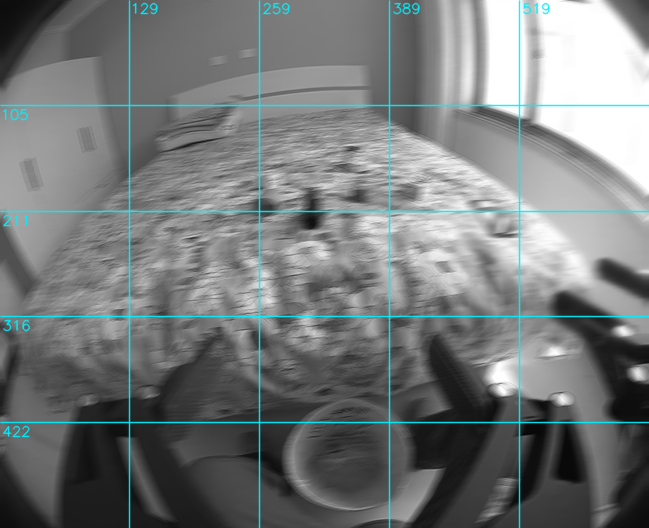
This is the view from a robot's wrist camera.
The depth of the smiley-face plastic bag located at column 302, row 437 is 445 mm.
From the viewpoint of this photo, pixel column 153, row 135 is 1764 mm away.
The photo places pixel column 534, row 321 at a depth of 380 mm.
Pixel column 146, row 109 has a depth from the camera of 1566 mm.
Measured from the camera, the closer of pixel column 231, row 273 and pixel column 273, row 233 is pixel column 231, row 273.
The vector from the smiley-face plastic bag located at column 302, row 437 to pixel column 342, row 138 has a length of 1231 mm.
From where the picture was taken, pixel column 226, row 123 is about 1550 mm away.
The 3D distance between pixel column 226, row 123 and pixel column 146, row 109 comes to 1107 mm.
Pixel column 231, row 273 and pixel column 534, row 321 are 609 mm apart.
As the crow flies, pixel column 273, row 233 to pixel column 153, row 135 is 2435 mm.
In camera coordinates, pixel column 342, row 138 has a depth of 1126 mm.
